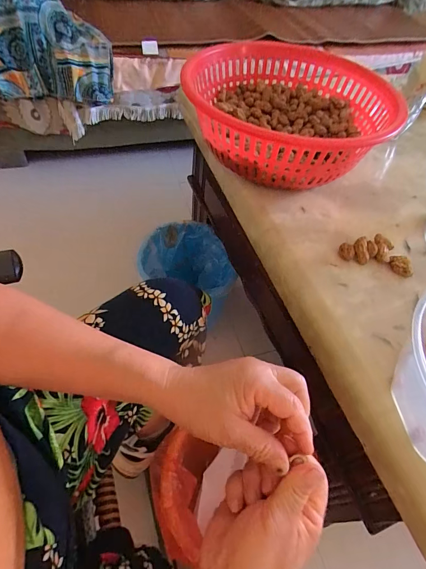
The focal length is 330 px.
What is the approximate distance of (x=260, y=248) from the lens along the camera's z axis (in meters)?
0.50

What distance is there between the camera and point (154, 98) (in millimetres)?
1142

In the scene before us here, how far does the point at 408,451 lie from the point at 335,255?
24.6 cm

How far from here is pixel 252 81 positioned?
0.64 m

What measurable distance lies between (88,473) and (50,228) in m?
1.43

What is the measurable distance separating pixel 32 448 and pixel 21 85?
107.1cm

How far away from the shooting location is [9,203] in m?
1.50

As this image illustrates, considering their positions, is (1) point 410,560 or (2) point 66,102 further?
(2) point 66,102

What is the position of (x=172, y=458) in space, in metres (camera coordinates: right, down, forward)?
(-0.064, 0.273, 0.517)

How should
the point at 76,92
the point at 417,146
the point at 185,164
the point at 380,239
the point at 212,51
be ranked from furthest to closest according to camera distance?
the point at 185,164, the point at 76,92, the point at 417,146, the point at 212,51, the point at 380,239

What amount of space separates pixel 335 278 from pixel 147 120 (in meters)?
1.06

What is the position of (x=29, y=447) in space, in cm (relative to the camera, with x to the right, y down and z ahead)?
(-18.6, 16.6, 33.5)

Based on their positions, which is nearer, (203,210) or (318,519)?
(318,519)

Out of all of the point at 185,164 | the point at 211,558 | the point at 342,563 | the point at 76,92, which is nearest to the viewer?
the point at 211,558

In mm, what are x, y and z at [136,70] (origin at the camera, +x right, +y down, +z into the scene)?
(-249, -697, 1072)

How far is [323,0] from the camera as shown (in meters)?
1.48

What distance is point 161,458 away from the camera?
523 mm

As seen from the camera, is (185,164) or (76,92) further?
(185,164)

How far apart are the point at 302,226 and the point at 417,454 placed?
1.018 ft

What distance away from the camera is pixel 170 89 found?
1.13 meters

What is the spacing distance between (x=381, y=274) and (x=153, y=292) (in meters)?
0.30

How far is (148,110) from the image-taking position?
3.860ft

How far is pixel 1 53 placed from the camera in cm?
90.9
